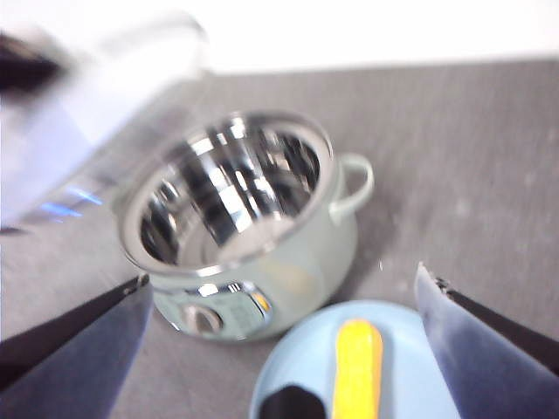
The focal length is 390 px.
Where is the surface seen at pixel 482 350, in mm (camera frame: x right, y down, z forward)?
(42, 31, 85)

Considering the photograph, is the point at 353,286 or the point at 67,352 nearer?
the point at 67,352

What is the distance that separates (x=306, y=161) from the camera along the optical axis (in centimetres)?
45.4

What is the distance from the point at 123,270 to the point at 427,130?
1.601ft

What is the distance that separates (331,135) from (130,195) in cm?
33.8

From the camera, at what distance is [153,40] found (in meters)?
0.94

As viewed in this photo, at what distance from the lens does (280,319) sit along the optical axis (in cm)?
37.7

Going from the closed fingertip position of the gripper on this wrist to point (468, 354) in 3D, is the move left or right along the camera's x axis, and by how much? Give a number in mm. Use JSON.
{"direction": "right", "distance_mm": 41}

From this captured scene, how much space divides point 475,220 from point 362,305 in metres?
0.17

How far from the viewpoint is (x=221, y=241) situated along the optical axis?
0.51 metres

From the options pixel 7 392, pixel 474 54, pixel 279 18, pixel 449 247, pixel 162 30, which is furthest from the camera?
pixel 162 30

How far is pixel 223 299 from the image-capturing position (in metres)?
0.34

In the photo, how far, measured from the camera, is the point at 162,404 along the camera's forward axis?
0.40 meters

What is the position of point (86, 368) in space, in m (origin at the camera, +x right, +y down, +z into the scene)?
(-0.042, 0.034, 0.083)

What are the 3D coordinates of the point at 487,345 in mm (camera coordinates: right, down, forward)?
(43, 29, 84)

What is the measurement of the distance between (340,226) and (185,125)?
21.60 inches

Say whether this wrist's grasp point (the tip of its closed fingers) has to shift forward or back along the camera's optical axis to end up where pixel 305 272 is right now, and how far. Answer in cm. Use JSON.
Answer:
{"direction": "forward", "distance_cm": 23.0}

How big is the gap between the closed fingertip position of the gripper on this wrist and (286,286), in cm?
23.0

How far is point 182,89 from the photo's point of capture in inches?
37.84

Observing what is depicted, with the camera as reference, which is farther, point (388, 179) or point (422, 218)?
point (388, 179)

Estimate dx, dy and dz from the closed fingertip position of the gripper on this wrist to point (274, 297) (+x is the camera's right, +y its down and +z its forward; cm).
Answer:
(-1.1, 5.5, 22.5)

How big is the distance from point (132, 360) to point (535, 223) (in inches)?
17.52

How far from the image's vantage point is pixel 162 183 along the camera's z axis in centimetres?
47.3

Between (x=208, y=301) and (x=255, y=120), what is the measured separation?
22.8 cm

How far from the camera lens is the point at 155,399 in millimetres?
411

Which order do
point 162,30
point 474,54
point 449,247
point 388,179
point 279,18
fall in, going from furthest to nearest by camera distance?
point 162,30 > point 279,18 > point 474,54 > point 388,179 > point 449,247

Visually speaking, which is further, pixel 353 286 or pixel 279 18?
pixel 279 18
